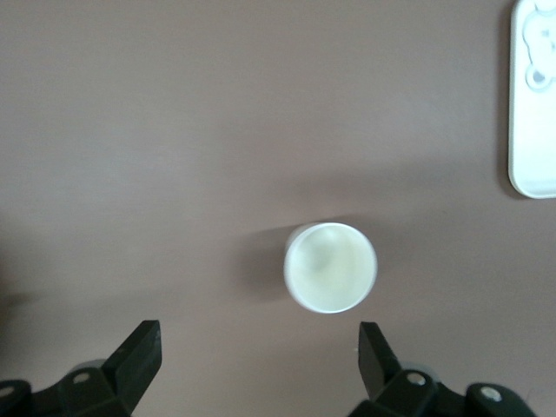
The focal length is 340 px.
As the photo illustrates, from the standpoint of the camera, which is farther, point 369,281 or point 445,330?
point 445,330

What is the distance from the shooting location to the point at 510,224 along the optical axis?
38.3 centimetres

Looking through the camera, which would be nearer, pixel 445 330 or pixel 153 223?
pixel 153 223

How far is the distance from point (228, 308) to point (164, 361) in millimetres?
92

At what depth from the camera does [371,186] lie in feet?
1.19

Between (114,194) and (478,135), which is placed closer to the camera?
(114,194)

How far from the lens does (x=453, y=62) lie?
1.172 feet

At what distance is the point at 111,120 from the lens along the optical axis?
0.33 m

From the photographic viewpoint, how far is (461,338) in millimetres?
393

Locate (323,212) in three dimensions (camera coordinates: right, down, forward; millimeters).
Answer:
(46, 0, 363)

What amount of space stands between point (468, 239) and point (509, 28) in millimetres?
231

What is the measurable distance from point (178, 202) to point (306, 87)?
0.584 ft

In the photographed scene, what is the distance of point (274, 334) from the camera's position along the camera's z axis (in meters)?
0.37

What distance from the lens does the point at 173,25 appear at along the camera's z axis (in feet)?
1.08

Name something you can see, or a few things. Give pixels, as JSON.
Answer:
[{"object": "cup", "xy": [330, 268]}]

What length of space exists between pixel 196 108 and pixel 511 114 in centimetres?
33.7

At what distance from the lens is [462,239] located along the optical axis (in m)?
0.38

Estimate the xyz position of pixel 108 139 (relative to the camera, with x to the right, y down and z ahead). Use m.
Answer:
(-0.173, -0.073, 0.336)
